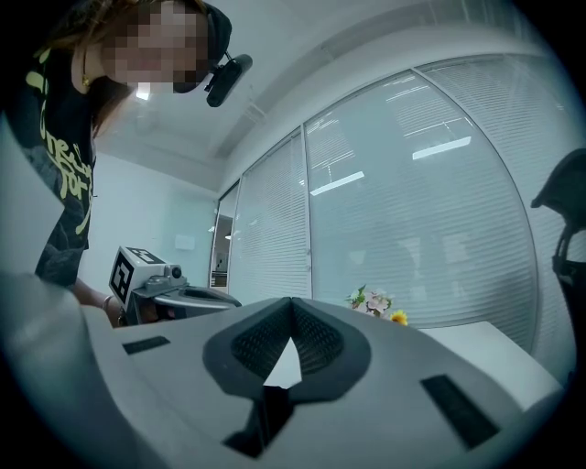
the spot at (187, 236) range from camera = 74.5 in
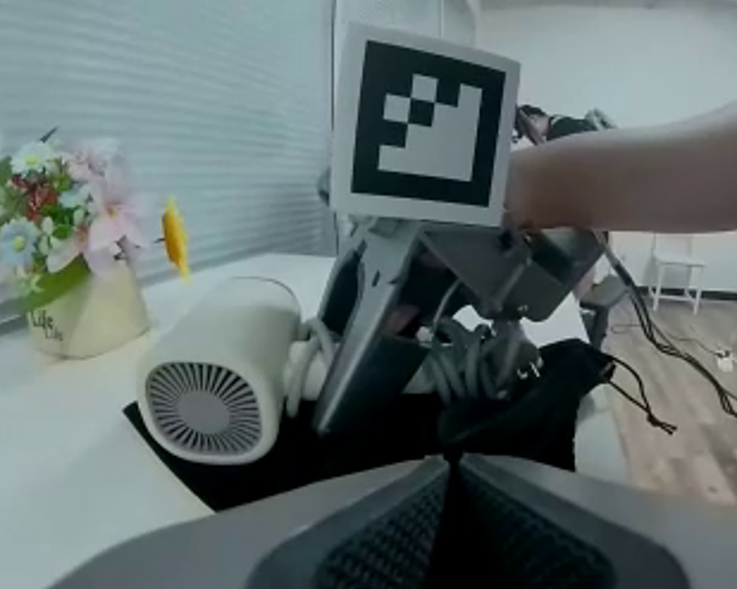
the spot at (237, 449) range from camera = 6.9 in
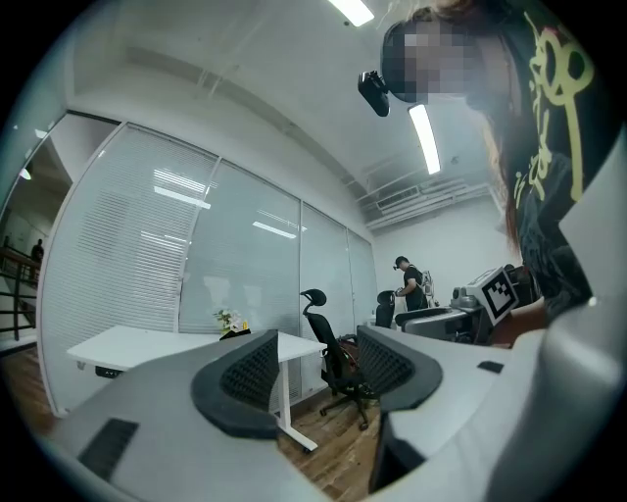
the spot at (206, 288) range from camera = 37.0 in
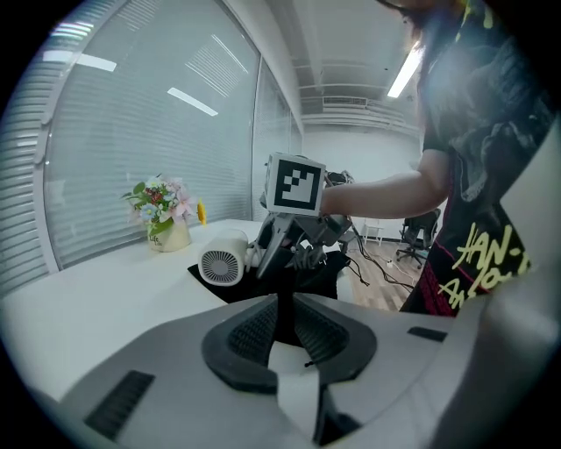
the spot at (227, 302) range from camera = 6.3 in
